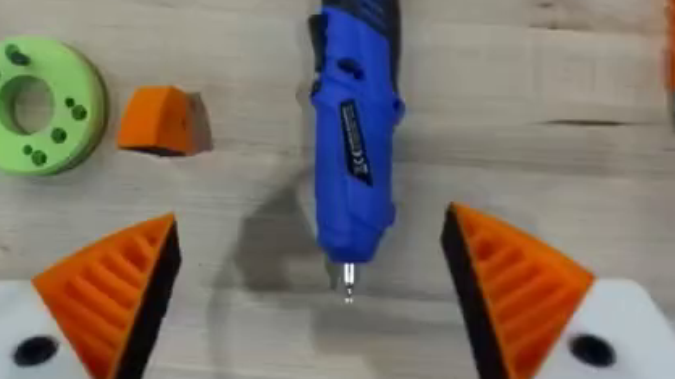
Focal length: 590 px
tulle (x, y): not in view
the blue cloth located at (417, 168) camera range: not found
the surface at (225, 41) observed depth: 38.3 cm
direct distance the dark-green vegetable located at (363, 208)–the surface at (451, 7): not in this picture
